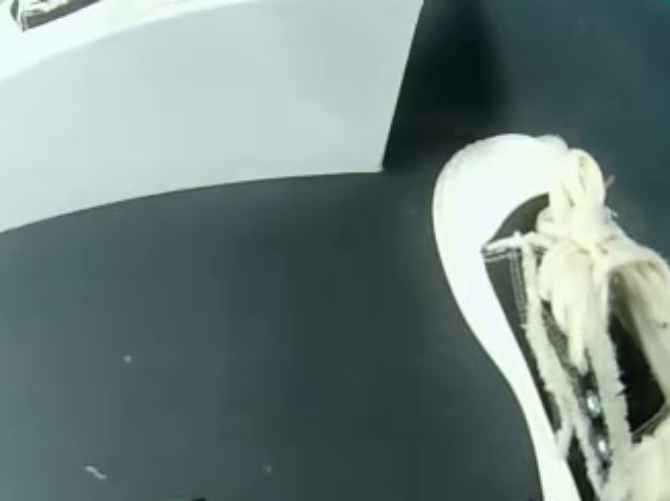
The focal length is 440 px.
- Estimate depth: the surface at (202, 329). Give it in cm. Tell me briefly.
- Approximately 23 cm.
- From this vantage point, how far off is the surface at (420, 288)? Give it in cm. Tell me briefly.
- Depth: 23 cm.
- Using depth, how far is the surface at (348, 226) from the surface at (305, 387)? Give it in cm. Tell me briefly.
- Just about 9 cm.
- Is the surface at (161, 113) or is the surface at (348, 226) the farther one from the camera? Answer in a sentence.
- My answer is the surface at (348, 226).
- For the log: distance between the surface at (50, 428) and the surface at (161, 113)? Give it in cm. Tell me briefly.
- approx 19 cm
